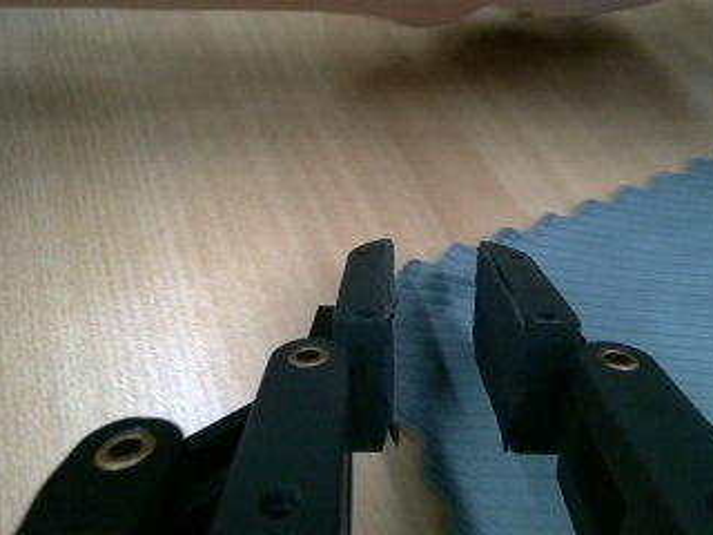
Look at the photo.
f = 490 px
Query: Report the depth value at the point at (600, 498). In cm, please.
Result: About 5.8 cm.
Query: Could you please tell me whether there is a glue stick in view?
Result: No, there is no glue stick in view.
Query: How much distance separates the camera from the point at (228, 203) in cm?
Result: Approximately 13.5 cm.
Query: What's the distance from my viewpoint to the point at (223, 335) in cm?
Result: Somewhere near 11.7 cm.
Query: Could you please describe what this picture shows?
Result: The open black jaws of a gripper are held over the corner of a cloth with a zigzag edge, which lies on a light wood-grain surface.
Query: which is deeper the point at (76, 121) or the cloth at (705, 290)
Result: I think the point at (76, 121).
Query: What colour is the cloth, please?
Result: The cloth is blue.
